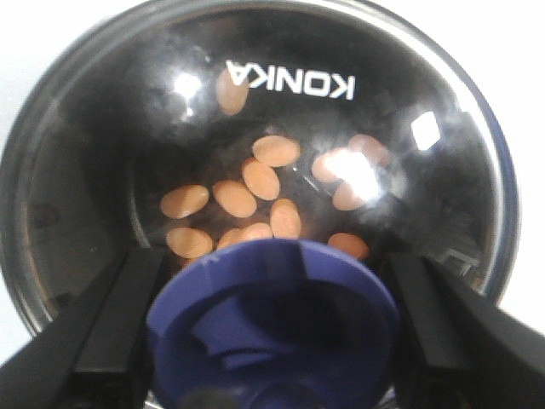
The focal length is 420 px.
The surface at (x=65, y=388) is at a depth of 6.7 centimetres.
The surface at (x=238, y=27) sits 15.0 centimetres from the camera.
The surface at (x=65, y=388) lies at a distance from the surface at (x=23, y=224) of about 11.1 centimetres.
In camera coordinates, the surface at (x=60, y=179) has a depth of 16.1 centimetres.
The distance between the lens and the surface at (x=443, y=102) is 16.4 centimetres.
